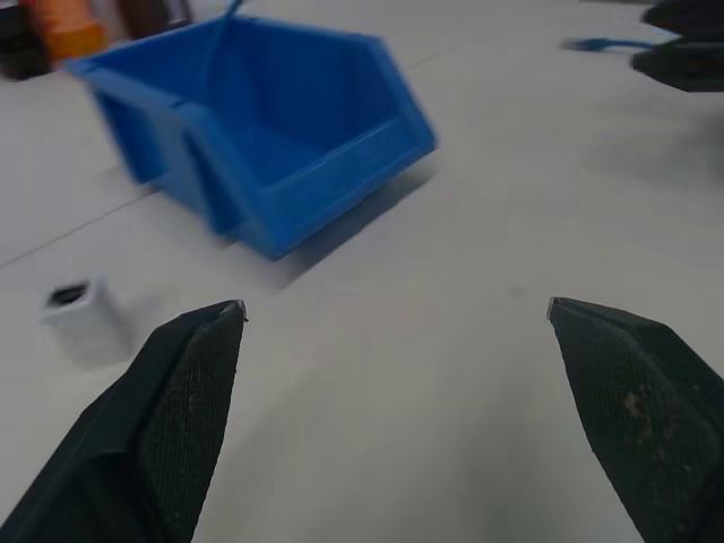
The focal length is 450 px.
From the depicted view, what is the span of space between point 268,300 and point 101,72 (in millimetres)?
157

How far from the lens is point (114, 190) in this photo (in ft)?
0.88

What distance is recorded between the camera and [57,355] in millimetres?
170

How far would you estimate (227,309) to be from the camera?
93mm

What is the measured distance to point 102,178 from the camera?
28.0 centimetres

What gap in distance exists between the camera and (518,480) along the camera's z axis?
0.358ft

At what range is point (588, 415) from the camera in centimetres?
8.6

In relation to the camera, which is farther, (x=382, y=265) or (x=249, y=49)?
(x=249, y=49)

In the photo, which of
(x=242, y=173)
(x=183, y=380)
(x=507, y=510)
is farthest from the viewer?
(x=242, y=173)

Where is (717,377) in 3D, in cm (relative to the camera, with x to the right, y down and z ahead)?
(5.2, 1.5, 6.4)

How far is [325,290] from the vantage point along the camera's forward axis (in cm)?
18.9

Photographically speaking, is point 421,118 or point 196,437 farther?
point 421,118

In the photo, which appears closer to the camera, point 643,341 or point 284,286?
point 643,341

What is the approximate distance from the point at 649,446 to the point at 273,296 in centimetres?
14.6

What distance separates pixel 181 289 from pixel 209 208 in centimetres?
4.1

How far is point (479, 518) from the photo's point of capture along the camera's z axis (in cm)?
10.9

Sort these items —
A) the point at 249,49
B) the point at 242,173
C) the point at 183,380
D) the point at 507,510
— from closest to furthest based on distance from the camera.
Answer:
the point at 183,380 < the point at 507,510 < the point at 242,173 < the point at 249,49

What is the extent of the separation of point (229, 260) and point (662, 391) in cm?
17.9

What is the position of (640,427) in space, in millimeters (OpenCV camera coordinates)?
(44, 24, 70)

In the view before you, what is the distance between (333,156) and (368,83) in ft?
0.24

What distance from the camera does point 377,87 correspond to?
25.0 centimetres

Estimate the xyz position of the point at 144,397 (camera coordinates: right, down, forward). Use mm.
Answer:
(-30, 17, 62)
